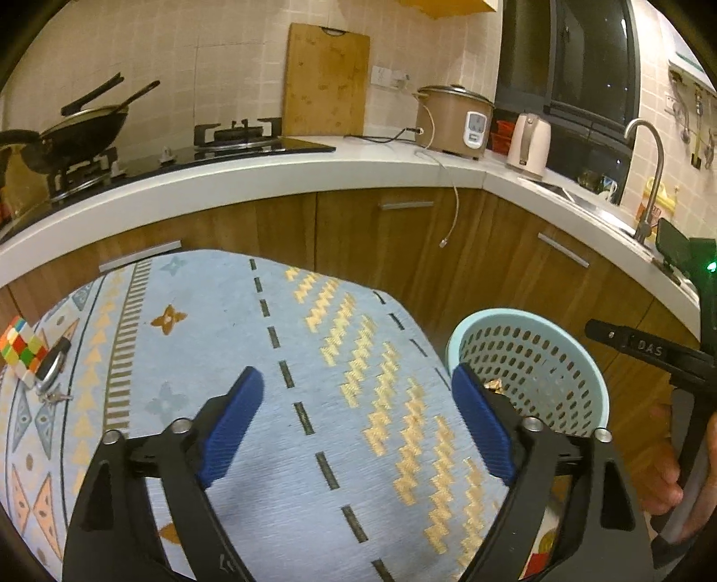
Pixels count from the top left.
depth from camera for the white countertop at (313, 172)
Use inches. I'd estimate 15.1 inches.
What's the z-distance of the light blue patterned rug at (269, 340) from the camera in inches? It's about 8.9 inches away.
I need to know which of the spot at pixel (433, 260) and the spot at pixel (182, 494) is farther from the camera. The spot at pixel (433, 260) is deeper.
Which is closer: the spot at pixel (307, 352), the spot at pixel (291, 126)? The spot at pixel (307, 352) is closest.
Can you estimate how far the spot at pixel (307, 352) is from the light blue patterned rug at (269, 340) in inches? My estimate is 1.4 inches.
